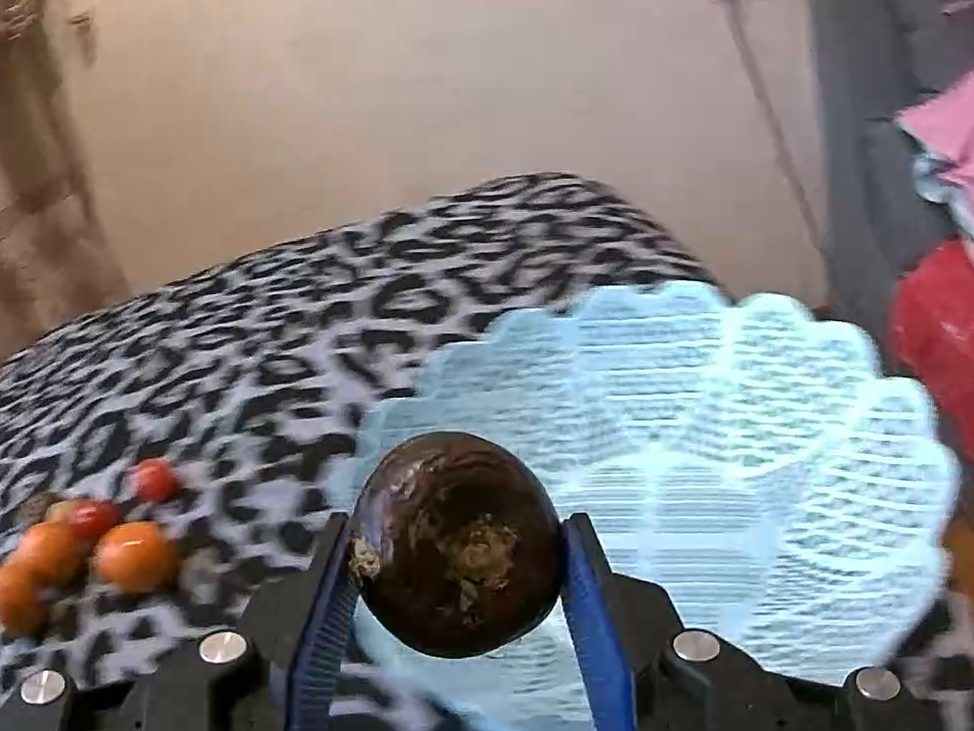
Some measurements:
In an upside-down mirrored copy of this picture, flipped only top to bottom, which half holds the part of the pale blue lattice basket located at (x=742, y=460): right or left?
(A) left (B) right
B
As a diptych made by cutting this image in two, which panel omits the part of the pale blue lattice basket located at (x=742, y=460), right or left?
(A) right (B) left
B
